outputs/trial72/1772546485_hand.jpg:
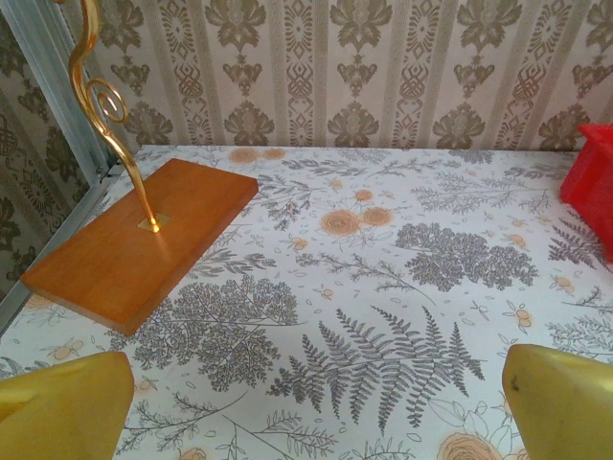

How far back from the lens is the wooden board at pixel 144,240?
358 millimeters
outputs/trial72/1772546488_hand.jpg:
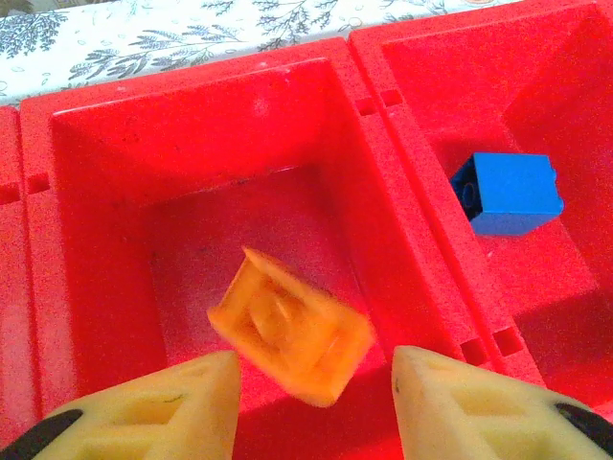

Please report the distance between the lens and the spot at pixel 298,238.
194 millimeters
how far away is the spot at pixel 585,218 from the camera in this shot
191 millimeters
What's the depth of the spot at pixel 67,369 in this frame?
99 millimeters
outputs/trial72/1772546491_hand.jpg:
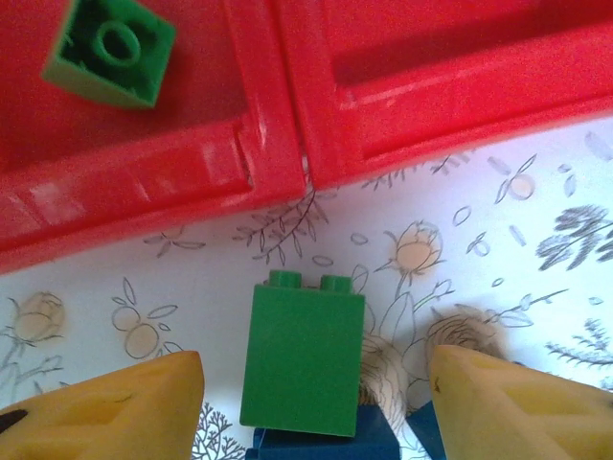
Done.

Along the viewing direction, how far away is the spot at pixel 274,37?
81 millimeters
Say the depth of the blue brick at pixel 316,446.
100 millimeters
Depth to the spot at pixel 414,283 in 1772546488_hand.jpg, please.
122 millimeters
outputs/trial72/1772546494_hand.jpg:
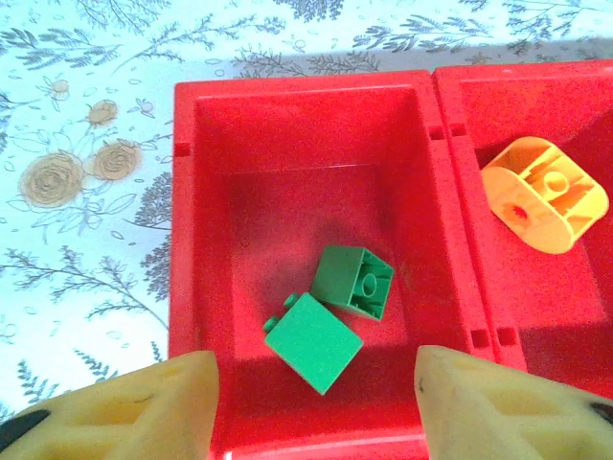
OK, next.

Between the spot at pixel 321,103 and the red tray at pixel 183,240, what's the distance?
90 millimeters
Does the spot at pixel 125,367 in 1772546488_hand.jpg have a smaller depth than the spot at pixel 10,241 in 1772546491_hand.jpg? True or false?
false
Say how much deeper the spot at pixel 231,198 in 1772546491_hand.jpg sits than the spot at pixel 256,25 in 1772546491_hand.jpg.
31 millimeters
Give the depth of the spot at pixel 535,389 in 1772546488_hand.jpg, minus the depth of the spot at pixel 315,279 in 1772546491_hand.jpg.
-68 millimeters
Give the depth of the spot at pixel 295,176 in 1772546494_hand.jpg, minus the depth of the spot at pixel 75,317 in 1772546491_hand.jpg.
104 millimeters
